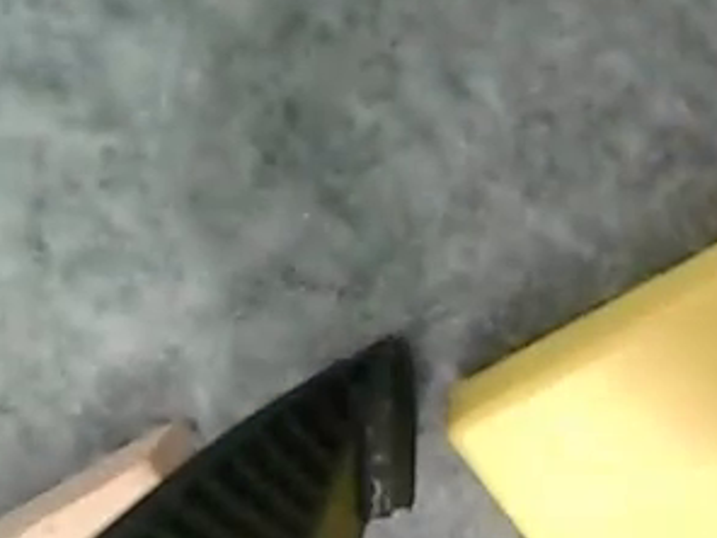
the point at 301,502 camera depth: 101mm.
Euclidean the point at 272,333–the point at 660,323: 42mm.
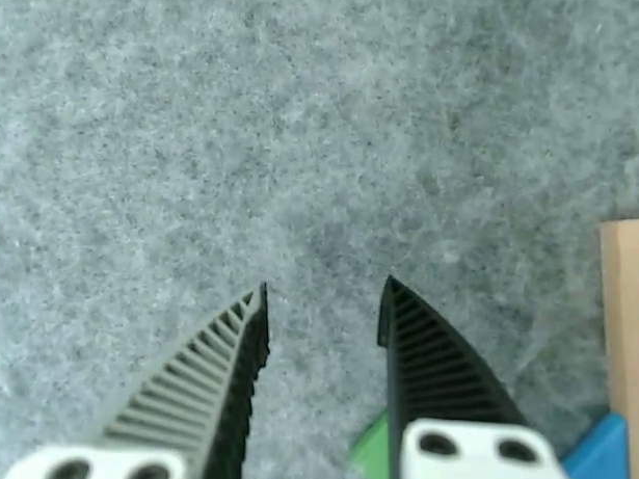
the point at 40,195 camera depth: 150mm.
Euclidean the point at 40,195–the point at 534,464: 152mm.
